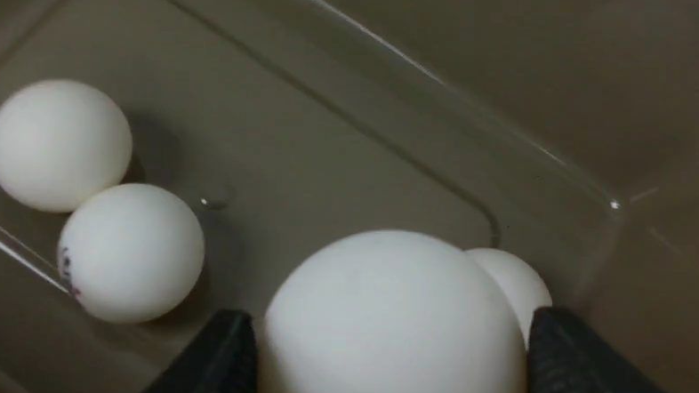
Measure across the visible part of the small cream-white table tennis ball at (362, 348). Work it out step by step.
Actual span ≈ 3.6 cm
Edge pixels: (261, 348), (526, 348)
Apparent span = 526 − 261 = 265 px
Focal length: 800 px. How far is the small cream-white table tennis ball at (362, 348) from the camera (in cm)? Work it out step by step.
Distance from the camera = focal length × actual span ÷ apparent span = 800 × 3.6 ÷ 265 = 10.9 cm
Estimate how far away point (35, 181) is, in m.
0.231
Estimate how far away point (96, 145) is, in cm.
23.8
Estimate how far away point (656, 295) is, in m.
0.247
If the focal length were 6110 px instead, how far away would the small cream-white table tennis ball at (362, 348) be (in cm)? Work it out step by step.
Distance from the camera = focal length × actual span ÷ apparent span = 6110 × 3.6 ÷ 265 = 83.0 cm
